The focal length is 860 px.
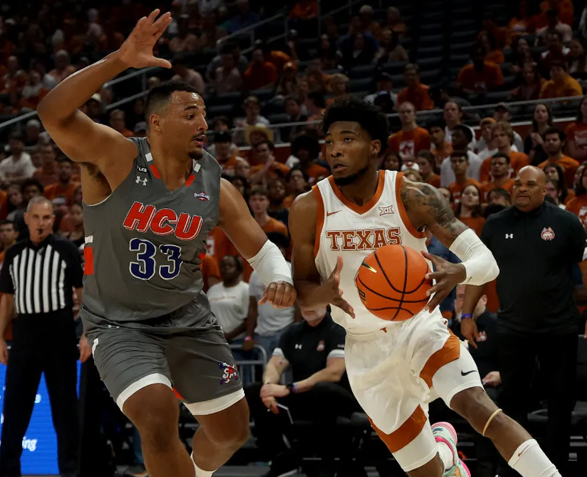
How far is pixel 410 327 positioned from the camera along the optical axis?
464 cm

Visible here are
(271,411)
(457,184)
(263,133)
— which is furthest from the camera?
(263,133)

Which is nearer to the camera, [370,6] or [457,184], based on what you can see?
[457,184]

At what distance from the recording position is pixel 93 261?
458 cm

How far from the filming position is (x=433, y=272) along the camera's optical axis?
4242mm

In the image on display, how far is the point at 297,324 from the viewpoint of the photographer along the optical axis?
25.2 feet

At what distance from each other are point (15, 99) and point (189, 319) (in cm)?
1327

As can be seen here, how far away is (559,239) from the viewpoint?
662 centimetres

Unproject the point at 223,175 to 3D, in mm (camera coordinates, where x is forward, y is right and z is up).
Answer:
(10758, -873, 793)

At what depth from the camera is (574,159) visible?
9844 mm

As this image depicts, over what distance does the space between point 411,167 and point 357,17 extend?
255 inches

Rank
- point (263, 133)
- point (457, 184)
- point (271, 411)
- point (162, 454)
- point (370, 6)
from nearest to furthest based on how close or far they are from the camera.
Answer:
1. point (162, 454)
2. point (271, 411)
3. point (457, 184)
4. point (263, 133)
5. point (370, 6)

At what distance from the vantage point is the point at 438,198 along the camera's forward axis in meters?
4.70

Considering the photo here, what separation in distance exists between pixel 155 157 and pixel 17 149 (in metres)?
9.36

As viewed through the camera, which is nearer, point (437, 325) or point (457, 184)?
point (437, 325)

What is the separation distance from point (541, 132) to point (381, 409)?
6229 millimetres

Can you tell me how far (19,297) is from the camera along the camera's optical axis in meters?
7.63

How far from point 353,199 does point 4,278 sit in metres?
4.25

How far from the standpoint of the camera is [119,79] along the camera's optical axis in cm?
1526

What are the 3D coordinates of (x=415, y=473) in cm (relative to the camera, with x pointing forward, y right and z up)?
(477, 68, -130)

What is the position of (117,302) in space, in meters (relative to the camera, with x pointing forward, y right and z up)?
(4.52, -0.93, -0.34)

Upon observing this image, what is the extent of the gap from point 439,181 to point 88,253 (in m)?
5.98

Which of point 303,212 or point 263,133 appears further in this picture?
point 263,133
